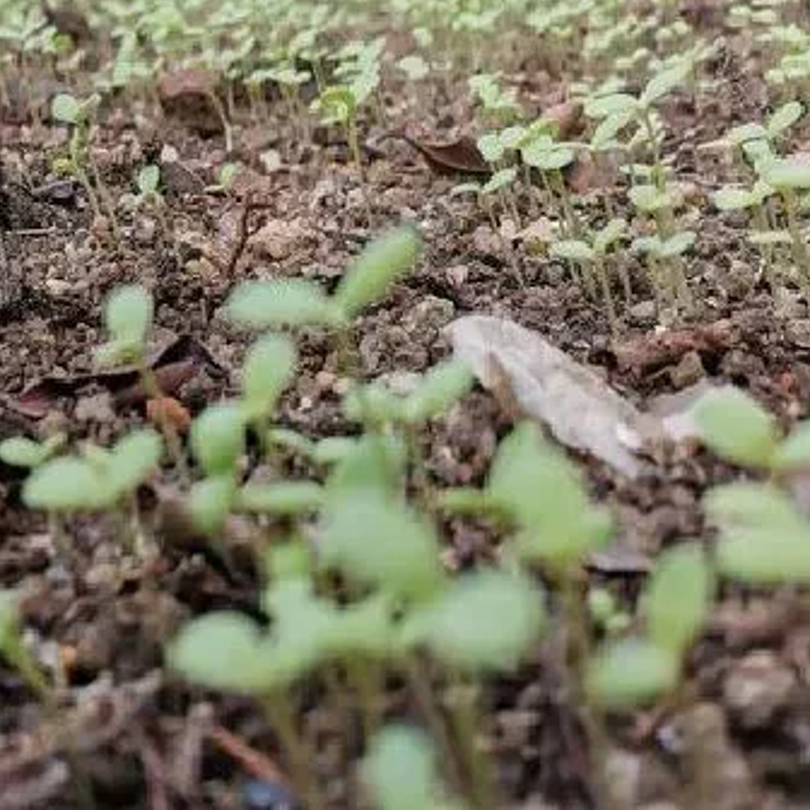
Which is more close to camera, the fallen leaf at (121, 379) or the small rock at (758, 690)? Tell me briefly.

I'd say the small rock.

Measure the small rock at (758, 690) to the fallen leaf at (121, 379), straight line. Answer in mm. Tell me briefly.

115 millimetres or so.

